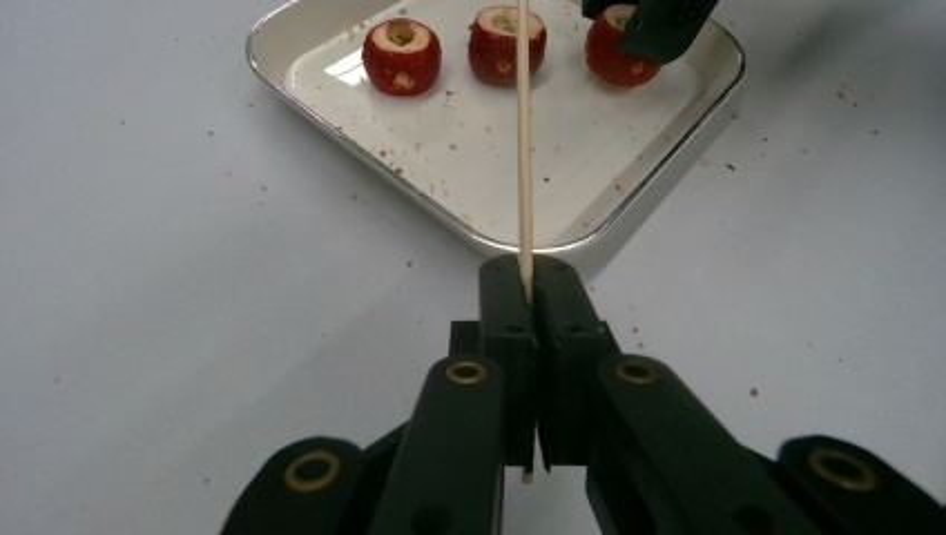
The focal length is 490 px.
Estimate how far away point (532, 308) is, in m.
0.090
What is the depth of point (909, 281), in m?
0.160
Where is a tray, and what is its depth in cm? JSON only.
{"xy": [619, 139], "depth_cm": 18.2}
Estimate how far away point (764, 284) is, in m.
0.157
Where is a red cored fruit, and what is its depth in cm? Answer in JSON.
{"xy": [402, 43], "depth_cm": 18.0}
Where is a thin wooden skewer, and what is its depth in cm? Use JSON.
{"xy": [527, 261], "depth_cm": 9.4}
